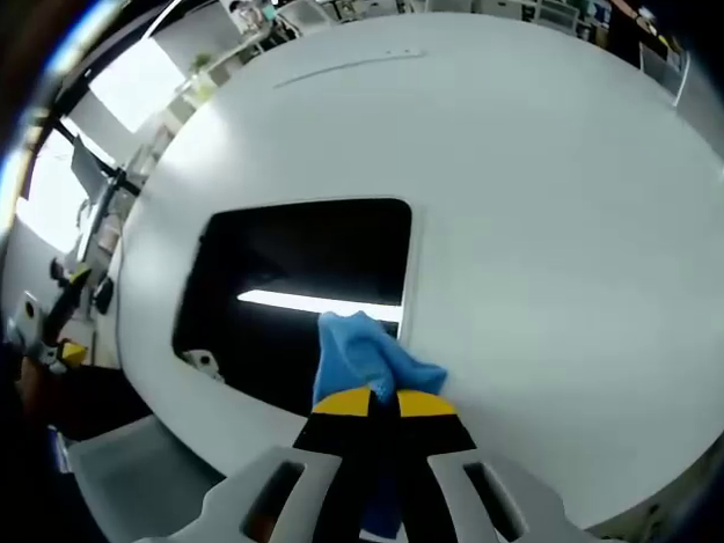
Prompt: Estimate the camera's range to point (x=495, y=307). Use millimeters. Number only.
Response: 130

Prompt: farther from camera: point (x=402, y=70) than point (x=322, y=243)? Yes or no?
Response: yes

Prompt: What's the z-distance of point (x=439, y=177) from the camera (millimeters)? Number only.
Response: 174

